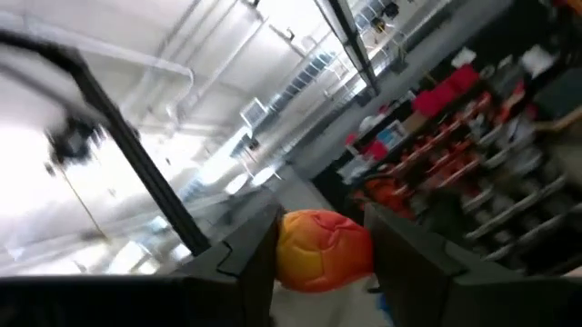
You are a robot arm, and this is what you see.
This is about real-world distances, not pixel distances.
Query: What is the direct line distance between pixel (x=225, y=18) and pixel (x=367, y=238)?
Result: I get 3.42 m.
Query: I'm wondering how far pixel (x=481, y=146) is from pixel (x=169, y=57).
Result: ~2.91 m
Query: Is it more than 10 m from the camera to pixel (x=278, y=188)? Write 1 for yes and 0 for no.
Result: 0
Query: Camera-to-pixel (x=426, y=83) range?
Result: Estimated at 4.45 m.
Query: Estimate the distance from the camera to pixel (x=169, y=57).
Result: Somewhere near 3.02 m.
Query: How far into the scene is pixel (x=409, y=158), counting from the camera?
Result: Maybe 2.04 m.
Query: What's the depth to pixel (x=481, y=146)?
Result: 1.81 m from the camera.
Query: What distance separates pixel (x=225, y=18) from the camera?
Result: Pixel (x=225, y=18) sits about 3.05 m away.
